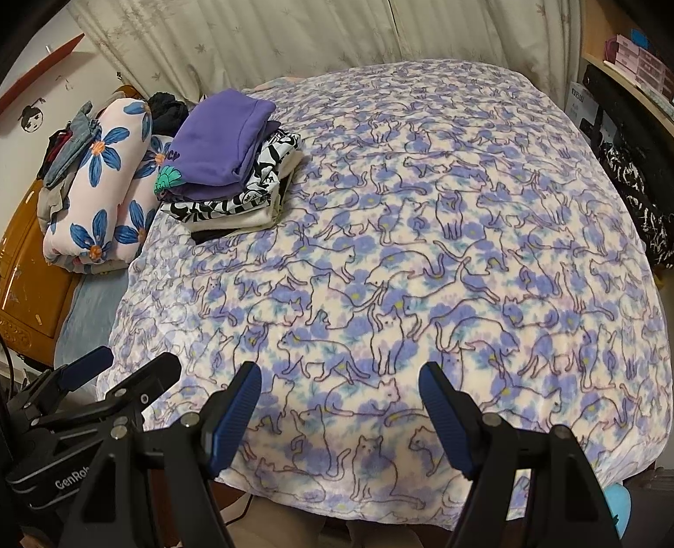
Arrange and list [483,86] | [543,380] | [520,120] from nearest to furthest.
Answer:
[543,380] < [520,120] < [483,86]

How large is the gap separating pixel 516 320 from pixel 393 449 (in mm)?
271

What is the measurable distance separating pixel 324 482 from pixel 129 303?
0.700 metres

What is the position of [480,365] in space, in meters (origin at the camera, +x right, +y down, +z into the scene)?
(0.211, 0.131, 0.336)

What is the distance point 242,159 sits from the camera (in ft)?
1.584

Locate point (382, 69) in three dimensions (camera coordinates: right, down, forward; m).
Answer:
(0.186, -0.871, 0.879)

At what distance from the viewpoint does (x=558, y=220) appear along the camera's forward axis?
402mm

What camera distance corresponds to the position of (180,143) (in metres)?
0.472

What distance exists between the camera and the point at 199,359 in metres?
0.458

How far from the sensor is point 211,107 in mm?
490

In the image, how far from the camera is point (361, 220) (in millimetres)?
524

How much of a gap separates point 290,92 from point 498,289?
1.086 m

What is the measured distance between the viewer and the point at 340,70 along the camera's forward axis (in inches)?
38.46

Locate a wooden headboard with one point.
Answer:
(29,264)

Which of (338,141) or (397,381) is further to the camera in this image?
(338,141)

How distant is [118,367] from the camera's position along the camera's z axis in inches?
19.69

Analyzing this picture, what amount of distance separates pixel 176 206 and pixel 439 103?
0.771 meters

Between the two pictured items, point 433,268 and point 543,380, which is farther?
point 433,268
